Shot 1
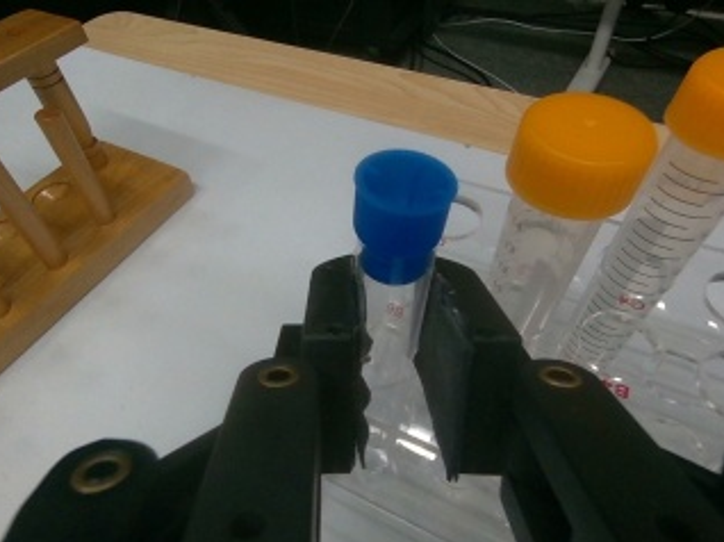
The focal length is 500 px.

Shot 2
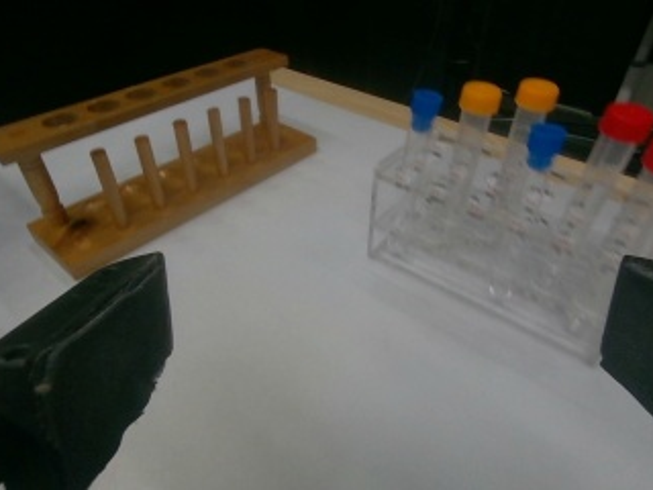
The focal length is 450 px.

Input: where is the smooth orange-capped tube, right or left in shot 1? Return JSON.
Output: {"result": "right"}
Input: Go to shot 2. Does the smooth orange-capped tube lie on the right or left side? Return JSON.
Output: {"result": "right"}
